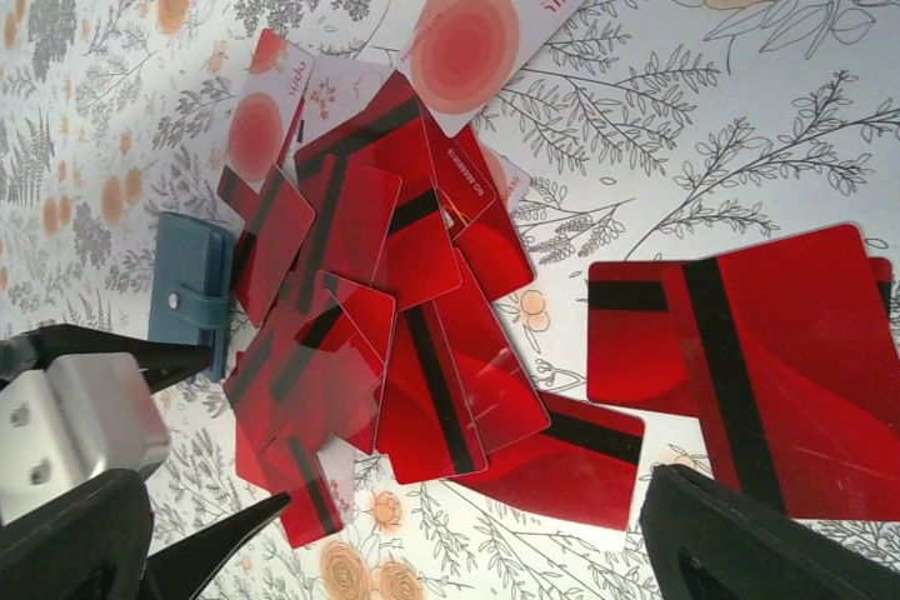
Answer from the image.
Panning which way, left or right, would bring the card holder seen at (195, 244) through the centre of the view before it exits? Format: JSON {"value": "left"}
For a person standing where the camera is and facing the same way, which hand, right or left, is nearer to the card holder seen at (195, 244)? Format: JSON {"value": "left"}
